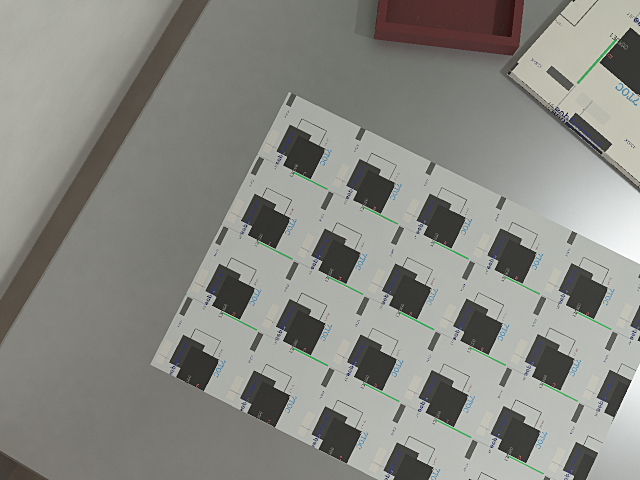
In camera coordinates, the point at (630, 443) has a depth of 23.6 inches.
The camera is separated from the point at (357, 73) by 24.4 inches.
A straight line from the point at (638, 103) to the point at (630, 443) would be 9.1 inches long.
As far as I can tell, the point at (291, 4) is 24.5 inches from the camera.
